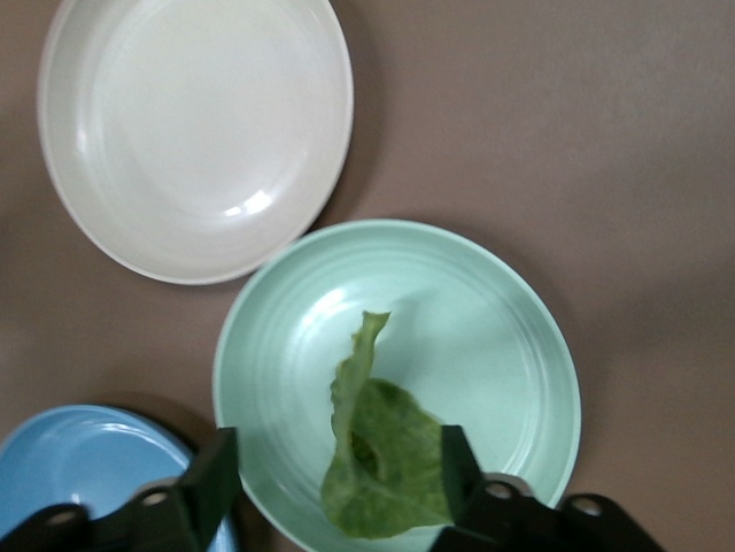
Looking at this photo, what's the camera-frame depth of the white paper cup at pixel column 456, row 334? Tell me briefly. I can't spot any white paper cup.
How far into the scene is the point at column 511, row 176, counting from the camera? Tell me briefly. It's about 23.5 cm away.
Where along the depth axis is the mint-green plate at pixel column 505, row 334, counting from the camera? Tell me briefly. Its depth is about 22.6 cm.
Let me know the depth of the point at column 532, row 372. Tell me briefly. Around 22.4 cm.
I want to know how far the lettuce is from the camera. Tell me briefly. Approximately 21.6 cm.
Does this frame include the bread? Nope.
